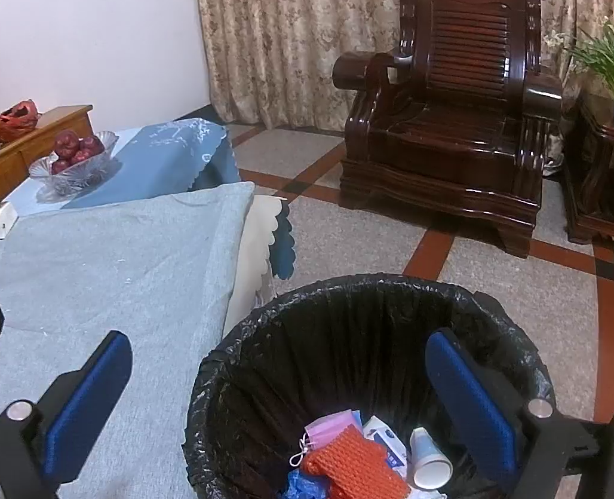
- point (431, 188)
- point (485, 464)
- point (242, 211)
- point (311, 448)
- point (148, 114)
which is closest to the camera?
point (485, 464)

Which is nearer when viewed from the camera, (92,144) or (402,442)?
(402,442)

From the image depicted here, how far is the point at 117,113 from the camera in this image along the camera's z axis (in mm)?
1966

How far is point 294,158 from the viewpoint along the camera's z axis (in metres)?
2.027

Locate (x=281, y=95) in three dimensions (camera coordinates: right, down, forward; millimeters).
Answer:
(-166, -1041, 2332)

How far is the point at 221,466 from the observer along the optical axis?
267 mm

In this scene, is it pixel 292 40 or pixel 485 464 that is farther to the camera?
pixel 292 40

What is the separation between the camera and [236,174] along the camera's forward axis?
51.35 inches

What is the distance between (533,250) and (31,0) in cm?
266.0

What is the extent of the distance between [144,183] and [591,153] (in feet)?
5.483

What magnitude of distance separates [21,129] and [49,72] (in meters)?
0.540

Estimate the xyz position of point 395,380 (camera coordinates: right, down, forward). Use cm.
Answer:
(12.0, 17.6, 46.2)

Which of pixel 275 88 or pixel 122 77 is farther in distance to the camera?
pixel 275 88

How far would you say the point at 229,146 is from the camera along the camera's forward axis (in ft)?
4.055

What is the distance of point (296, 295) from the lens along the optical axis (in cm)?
41.3

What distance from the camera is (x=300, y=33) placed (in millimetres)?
2013

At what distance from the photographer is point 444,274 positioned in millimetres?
1171

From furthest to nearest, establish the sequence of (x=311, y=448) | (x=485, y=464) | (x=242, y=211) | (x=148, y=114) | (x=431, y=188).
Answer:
(x=148, y=114), (x=431, y=188), (x=242, y=211), (x=311, y=448), (x=485, y=464)

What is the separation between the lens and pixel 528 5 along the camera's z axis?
1129 mm

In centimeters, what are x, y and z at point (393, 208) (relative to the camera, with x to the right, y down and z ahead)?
(36.5, -16.8, 151.6)

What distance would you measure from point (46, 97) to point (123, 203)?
154.1 centimetres

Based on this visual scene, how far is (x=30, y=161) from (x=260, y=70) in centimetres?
156.5

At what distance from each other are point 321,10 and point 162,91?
1.202 meters
